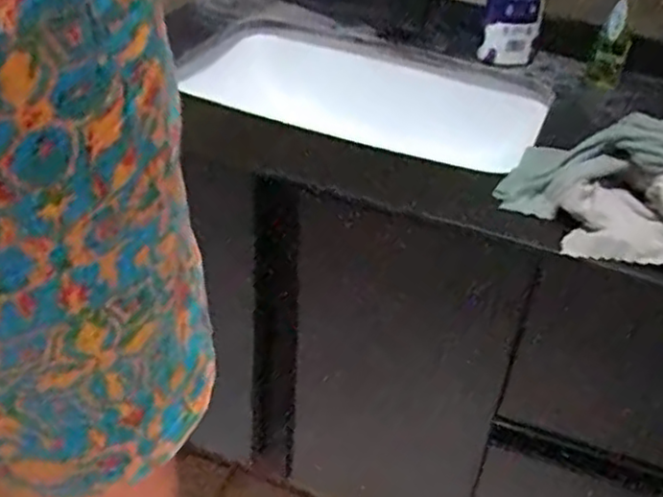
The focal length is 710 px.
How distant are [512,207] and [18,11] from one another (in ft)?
2.046

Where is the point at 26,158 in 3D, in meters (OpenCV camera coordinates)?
(-0.077, -0.023, 0.184)

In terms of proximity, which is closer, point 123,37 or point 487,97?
point 123,37

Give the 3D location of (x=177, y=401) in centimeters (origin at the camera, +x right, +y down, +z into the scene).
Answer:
(-6.0, 6.0, 28.2)

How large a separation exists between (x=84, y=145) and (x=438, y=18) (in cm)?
101.0

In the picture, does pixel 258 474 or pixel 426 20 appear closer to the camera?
pixel 426 20

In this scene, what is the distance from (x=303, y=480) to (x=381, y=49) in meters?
0.775

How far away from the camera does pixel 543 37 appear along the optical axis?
1028 millimetres

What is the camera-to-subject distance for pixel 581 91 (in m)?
0.958

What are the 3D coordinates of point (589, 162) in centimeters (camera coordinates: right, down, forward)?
(26.7, -8.9, 72.5)

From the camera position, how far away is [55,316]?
0.730ft

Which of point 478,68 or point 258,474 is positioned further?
point 258,474

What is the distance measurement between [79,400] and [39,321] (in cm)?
3.7

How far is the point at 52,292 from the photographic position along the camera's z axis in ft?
0.712

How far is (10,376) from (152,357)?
0.048 m

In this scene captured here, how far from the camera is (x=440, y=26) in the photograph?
1118mm

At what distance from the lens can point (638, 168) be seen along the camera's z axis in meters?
0.687

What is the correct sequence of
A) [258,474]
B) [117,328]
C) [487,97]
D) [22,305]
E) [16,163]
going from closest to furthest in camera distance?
[16,163] → [22,305] → [117,328] → [487,97] → [258,474]

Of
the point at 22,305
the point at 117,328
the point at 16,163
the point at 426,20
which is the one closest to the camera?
the point at 16,163

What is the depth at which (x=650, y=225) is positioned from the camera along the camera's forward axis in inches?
26.27

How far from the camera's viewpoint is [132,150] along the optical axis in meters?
0.211

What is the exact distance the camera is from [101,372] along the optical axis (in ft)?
0.797

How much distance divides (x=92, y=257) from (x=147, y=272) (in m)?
0.023
